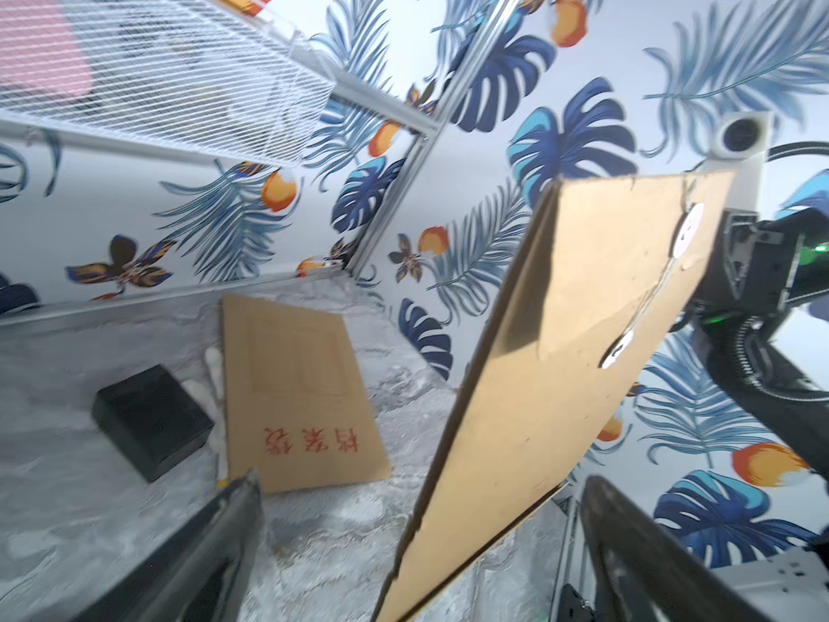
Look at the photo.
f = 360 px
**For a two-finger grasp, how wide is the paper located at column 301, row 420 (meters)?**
0.223 meters wide.

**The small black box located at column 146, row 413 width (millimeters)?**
About 107 millimeters.

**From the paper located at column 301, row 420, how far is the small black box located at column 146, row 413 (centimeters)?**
Best guess: 19.4 centimeters.

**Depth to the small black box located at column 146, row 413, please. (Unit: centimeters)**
Depth: 39.8 centimeters.

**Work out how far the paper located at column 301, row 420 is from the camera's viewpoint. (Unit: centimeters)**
About 53.8 centimeters.

